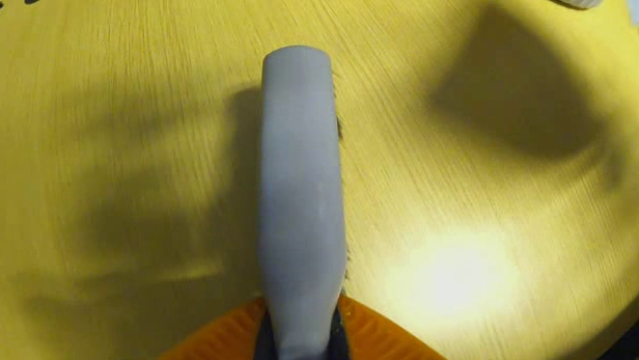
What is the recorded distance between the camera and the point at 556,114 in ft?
0.675

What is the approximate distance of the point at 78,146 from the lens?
0.182 m

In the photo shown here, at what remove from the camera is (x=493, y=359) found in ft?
0.526

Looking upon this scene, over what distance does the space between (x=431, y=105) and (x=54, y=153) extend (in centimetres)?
26.3

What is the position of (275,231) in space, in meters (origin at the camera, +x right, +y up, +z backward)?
(-0.016, -0.022, -0.120)

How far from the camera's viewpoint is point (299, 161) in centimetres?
12.9

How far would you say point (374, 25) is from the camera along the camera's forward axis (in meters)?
0.216

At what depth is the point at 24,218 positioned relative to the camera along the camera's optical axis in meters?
0.165

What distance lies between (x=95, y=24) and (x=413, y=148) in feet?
0.924

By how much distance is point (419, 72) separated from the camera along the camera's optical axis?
0.682 ft

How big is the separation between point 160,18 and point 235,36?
0.074 meters

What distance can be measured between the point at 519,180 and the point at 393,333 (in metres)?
0.145

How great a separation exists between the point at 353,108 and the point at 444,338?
0.169 metres

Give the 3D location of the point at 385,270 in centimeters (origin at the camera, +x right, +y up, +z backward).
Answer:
(3.6, -5.7, -17.5)

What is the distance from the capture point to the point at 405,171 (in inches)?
7.45

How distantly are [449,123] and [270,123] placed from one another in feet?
0.403

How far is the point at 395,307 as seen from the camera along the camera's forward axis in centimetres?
17.0

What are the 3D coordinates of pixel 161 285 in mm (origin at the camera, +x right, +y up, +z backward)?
(-88, -70, -165)
